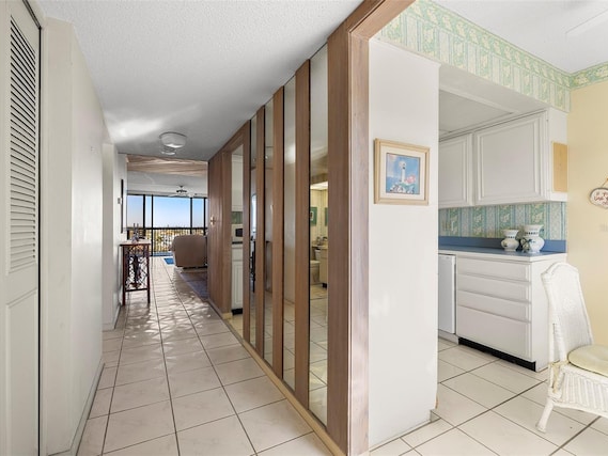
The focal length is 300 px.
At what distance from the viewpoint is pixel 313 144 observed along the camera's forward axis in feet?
5.97

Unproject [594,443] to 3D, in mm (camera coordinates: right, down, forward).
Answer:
(1617, 1203, 1711)

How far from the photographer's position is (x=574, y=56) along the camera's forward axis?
2555mm

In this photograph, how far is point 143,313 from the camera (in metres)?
4.09

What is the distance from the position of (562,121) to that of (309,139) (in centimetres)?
265

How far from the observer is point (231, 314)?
3863 millimetres

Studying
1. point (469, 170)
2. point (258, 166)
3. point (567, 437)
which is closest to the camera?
point (567, 437)

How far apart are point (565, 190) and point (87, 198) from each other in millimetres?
3998

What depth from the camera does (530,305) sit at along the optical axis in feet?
8.27

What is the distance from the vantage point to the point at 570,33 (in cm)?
195

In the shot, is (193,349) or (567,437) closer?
(567,437)

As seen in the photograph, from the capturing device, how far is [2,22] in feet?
3.57

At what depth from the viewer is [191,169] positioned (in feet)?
21.4

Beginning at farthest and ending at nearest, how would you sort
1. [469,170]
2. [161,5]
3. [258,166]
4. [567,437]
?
1. [469,170]
2. [258,166]
3. [567,437]
4. [161,5]

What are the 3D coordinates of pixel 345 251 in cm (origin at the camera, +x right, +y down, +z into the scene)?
(21, 12, 150)

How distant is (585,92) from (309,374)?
136 inches

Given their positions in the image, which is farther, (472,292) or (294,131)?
(472,292)

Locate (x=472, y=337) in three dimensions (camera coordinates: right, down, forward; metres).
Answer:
(1.62, 1.06, 2.93)

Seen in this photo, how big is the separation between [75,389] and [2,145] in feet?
4.35

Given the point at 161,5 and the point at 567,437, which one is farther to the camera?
the point at 567,437

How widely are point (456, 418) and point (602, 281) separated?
1956 mm

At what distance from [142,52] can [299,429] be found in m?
2.42

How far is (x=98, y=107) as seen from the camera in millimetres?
2352
